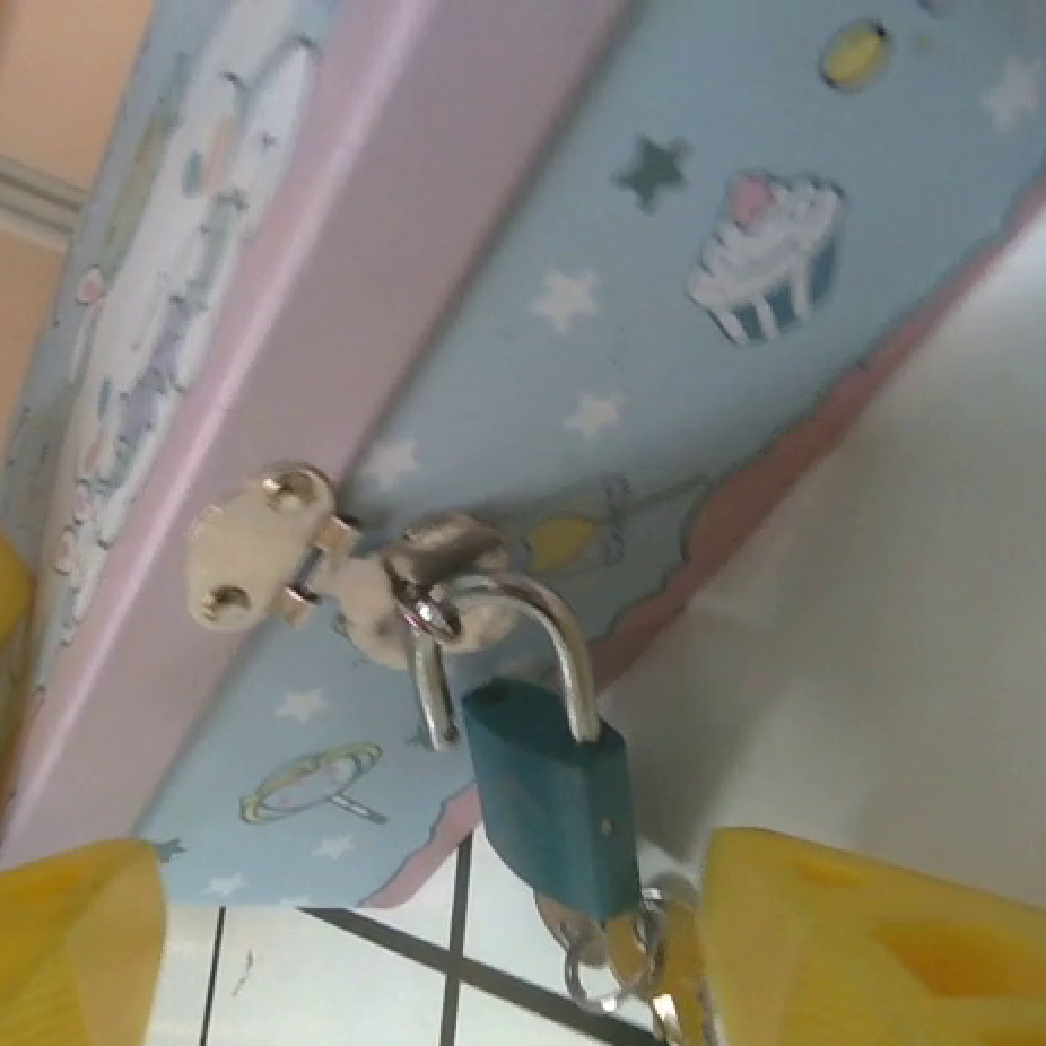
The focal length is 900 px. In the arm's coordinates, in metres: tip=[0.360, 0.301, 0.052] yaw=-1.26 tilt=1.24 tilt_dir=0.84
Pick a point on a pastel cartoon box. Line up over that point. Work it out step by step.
Pastel cartoon box: pixel (556, 269)
Where the gripper would land: (613, 896)
Offset right in the image ≈ 0.037 m (as if seen from straight overhead; perspective puts the point's pixel left of the landing spot)
Offset up in the image ≈ 0.050 m
Image right, in the arm's axes = (cos(yaw), sin(yaw)) = (cos(-1.26), sin(-1.26)) = (0.306, -0.952)
Image up, in the arm's axes = (-sin(yaw), cos(yaw)) = (0.952, 0.306)
Move = offset right × image right + offset up × image up = 0.037 × (0.306, -0.952) + 0.050 × (0.952, 0.306) = (0.059, -0.020) m
Goal = tip + move = (0.360, 0.301) + (0.059, -0.020) = (0.419, 0.281) m
Distance to move = √(0.059² + (-0.020)²) = 0.062 m
Already lined up (within 0.02 m)? 0.062 ≥ 0.02, so no
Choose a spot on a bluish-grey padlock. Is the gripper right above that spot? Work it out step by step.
Bluish-grey padlock: pixel (556, 796)
Where the gripper would land: (613, 896)
Offset right in the image ≈ 0.001 m
Offset up in the image ≈ 0.010 m
Image right, in the arm's axes = (cos(yaw), sin(yaw)) = (cos(-1.26), sin(-1.26)) = (0.306, -0.952)
Image up, in the arm's axes = (-sin(yaw), cos(yaw)) = (0.952, 0.306)
Move = offset right × image right + offset up × image up = 0.001 × (0.306, -0.952) + 0.010 × (0.952, 0.306) = (0.010, 0.002) m
Goal = tip + move = (0.360, 0.301) + (0.010, 0.002) = (0.370, 0.303) m
Distance to move = √(0.010² + 0.002²) = 0.010 m
Lined up (within 0.02 m)? 0.010 < 0.02, so yes
